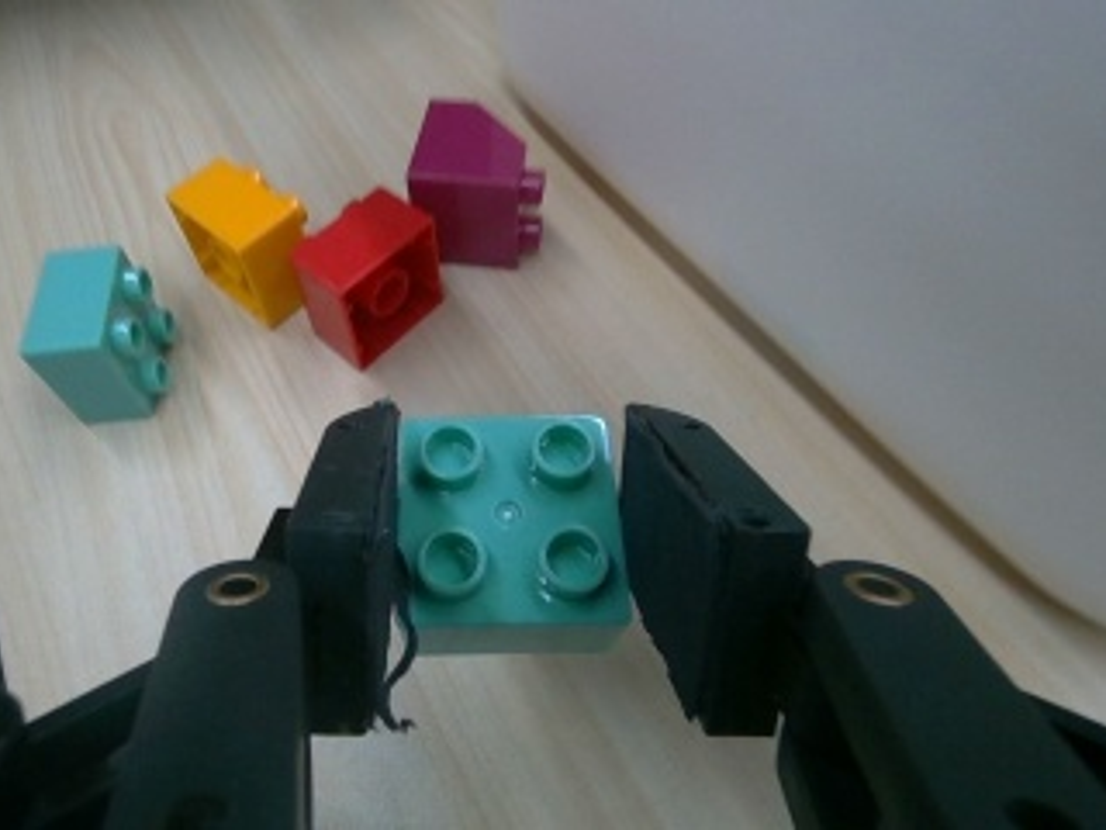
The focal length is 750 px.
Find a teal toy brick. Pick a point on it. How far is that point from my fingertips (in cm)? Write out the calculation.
Where the fingertips would meet: pixel (504, 458), depth ≈ 11.2 cm
Teal toy brick: pixel (509, 492), depth ≈ 10.5 cm
Ahead = object depth − fingertip depth = 10.5 − 11.2 = -0.7 cm
Right of the fingertips ≈ 0.0 cm
Down from the fingertips ≈ 0.4 cm
Distance = √(ahead² + right² + down²) = √((-0.7)² + 0.0² + 0.4²) = 0.8 cm
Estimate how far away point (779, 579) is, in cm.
7.2
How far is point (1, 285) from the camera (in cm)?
22.3
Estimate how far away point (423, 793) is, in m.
0.144
